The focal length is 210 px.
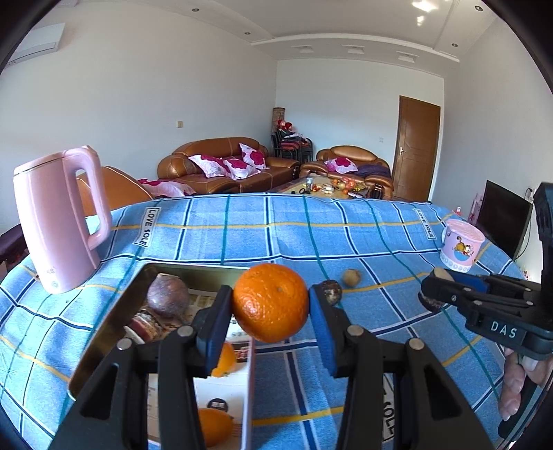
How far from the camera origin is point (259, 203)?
1.368ft

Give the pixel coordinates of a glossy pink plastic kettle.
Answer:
(57, 222)

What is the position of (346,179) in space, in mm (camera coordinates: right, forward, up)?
(863, 2230, 655)

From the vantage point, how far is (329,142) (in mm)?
3852

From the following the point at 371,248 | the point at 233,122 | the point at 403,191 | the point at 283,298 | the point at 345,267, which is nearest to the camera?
the point at 283,298

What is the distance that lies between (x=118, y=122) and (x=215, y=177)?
4.285ft

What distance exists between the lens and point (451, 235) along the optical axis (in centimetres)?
31.1

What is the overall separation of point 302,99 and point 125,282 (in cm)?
462.0

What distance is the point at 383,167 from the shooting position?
3.068 m

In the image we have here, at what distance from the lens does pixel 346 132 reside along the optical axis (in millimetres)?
3632

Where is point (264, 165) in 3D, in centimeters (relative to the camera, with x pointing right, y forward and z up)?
(-9.2, 304.7, 107.3)

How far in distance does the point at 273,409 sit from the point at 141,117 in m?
2.641

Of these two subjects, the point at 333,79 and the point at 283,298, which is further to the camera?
the point at 333,79

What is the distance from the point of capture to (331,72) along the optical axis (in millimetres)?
3210

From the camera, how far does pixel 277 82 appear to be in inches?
147.74

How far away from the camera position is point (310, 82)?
3.475 metres

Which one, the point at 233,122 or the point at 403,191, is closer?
the point at 233,122

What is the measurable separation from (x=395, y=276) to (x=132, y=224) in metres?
0.493
